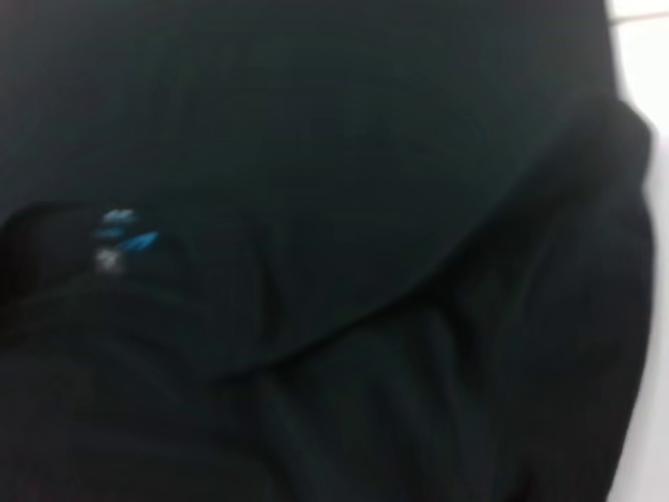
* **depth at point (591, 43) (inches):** 11
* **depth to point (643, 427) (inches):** 8
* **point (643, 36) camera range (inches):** 11
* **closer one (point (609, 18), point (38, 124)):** point (609, 18)
